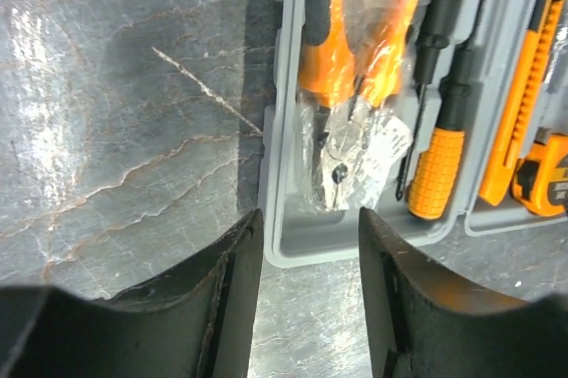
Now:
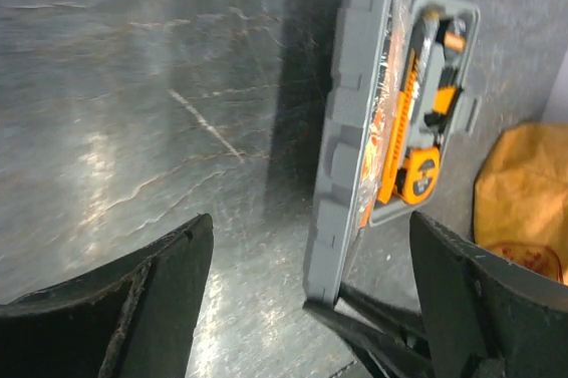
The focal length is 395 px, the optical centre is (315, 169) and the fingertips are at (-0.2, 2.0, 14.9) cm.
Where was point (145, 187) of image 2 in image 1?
[135, 173]
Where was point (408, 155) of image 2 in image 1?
[542, 141]
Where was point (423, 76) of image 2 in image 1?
out of view
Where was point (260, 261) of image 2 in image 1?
[313, 274]
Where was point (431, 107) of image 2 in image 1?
out of view
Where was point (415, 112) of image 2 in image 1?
[559, 73]
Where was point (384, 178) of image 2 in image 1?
[493, 167]
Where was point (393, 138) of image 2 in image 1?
[512, 106]
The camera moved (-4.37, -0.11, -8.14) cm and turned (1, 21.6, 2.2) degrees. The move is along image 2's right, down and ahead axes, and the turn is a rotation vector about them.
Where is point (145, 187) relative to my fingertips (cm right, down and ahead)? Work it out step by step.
Match in image 1: (135, 173)
Lens distortion: small
Without the rotation = (135, 173) rotated by (-1, -21.6, -2.2) degrees = (-95, 195)
Disparity in x = -95 - 145 = -240 px
Pixels from centre = -95 - 315 = -410 px
Depth = (focal length * move right - pixels from centre * move ahead) / disparity = (395 * (-4.37) - (-410) * (-8.14)) / (-240) = (-1726.15 - 3337.4) / (-240) = -5063.55 / (-240) = 21.1 cm
Right of the camera = (x - centre x) * depth / focal length = (145 - 315) * 21.1 / 395 = -9.1 cm
Down from the camera = (y - centre y) * depth / focal length = (187 - 169) * 21.1 / 395 = 1.0 cm
From the fingertips = (right, down, depth) - fingertips = (-9.1, 1.0, 21.1) - (-0.2, 2.0, 14.9) = (-8.9, -1.0, 6.2) cm
Between the fingers? no
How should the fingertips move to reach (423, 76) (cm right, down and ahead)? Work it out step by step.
Match in image 1: out of view, so can't triangulate
Estimated depth ≈ 34.4 cm
Right of the camera = (x - centre x) * depth / focal length = (423 - 315) * 34.4 / 395 = 9.4 cm
Down from the camera = (y - centre y) * depth / focal length = (76 - 169) * 34.4 / 395 = -8.1 cm
From the fingertips = (right, down, depth) - fingertips = (9.4, -8.1, 34.4) - (-0.2, 2.0, 14.9) = (9.6, -10.1, 19.5) cm
Between the fingers? no
